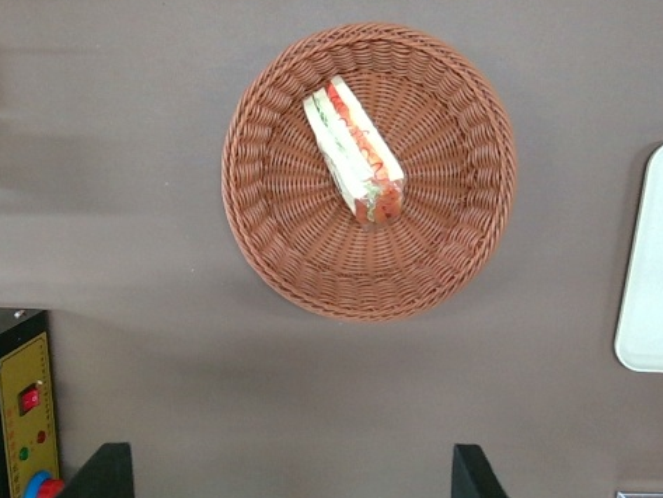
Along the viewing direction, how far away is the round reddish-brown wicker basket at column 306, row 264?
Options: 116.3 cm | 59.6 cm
59.6 cm
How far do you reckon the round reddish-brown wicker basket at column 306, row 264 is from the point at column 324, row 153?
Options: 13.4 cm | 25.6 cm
13.4 cm
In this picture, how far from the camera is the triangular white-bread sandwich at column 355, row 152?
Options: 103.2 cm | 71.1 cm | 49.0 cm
49.0 cm
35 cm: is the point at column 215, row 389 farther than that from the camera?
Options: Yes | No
Yes
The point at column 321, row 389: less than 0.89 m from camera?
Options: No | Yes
Yes
